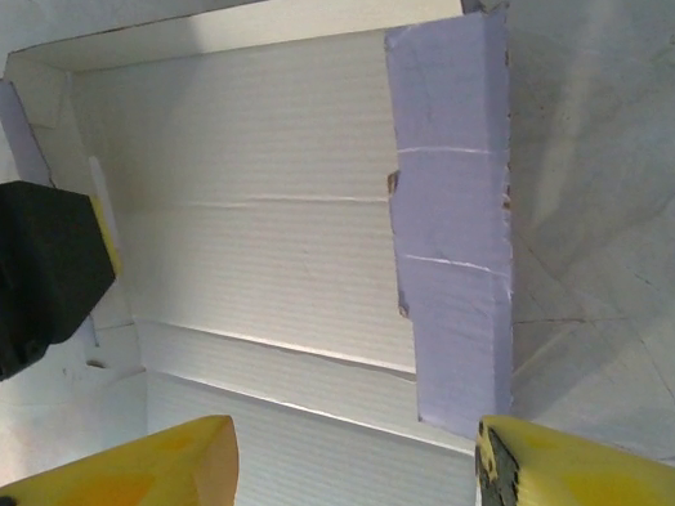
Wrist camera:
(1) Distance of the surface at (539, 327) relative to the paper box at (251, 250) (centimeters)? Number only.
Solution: 12.7
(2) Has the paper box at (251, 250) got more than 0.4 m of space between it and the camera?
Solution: no
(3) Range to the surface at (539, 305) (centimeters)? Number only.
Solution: 17.5
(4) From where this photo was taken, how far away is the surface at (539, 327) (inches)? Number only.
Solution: 6.9
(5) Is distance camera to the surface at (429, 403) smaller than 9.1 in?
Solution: yes
